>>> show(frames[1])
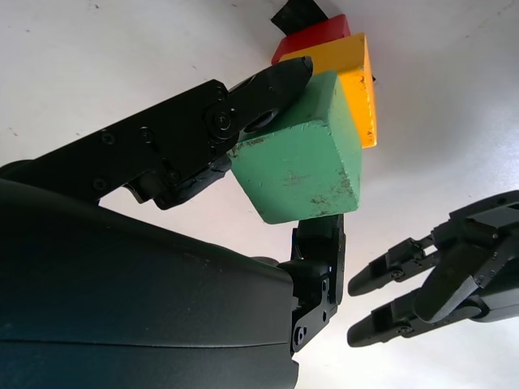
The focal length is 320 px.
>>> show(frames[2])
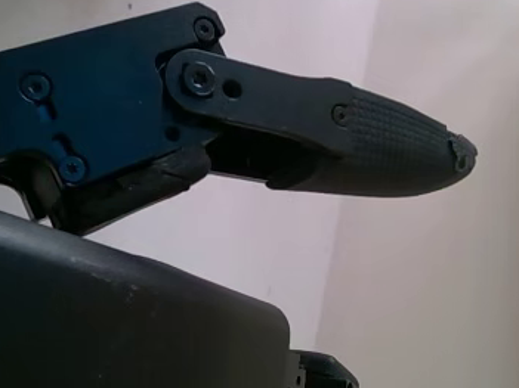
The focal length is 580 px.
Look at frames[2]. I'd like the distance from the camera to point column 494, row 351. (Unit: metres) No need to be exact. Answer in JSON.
{"value_m": 0.63}
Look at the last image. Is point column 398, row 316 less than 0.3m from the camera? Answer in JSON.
{"value": false}
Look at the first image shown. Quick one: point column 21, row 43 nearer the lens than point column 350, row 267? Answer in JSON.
{"value": true}
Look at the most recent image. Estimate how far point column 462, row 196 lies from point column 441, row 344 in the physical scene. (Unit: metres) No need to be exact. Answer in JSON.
{"value_m": 0.17}
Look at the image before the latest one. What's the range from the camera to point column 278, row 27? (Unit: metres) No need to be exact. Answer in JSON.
{"value_m": 0.24}
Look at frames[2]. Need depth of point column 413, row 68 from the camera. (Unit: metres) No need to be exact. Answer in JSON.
{"value_m": 0.78}
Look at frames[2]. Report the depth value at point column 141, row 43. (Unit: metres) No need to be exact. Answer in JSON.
{"value_m": 0.09}
